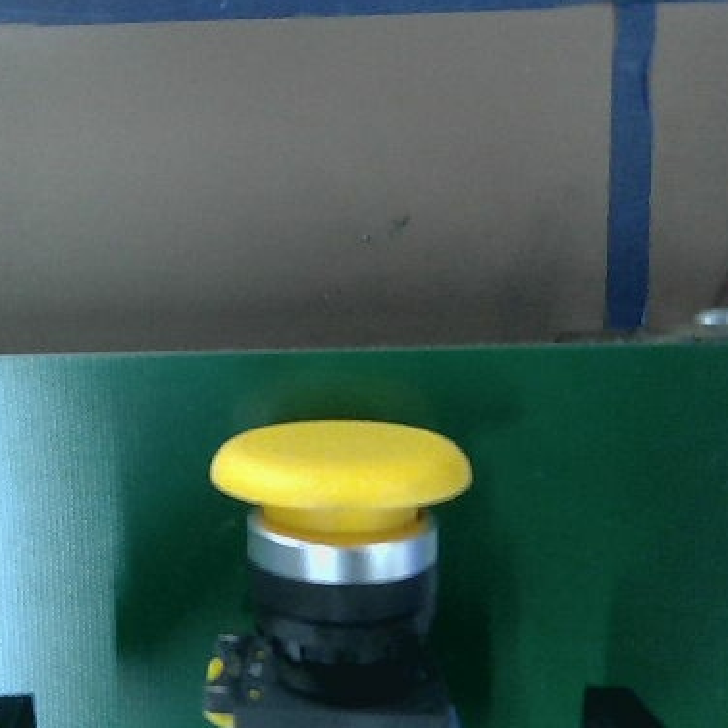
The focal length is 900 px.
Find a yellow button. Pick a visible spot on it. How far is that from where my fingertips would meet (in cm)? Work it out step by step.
Where the fingertips would meet: at (302, 711), depth ≈ 16.0 cm
Yellow button: at (330, 480), depth ≈ 14.0 cm
Ahead = object depth - fingertip depth = 14.0 - 16.0 = -2.0 cm
Right of the fingertips ≈ 0.3 cm
Down from the fingertips ≈ -4.3 cm
Distance = √(ahead² + right² + down²) = √((-2.0)² + 0.3² + (-4.3)²) = 4.8 cm
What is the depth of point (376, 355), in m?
0.159
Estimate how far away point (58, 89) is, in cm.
23.4
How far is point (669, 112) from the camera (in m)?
0.220
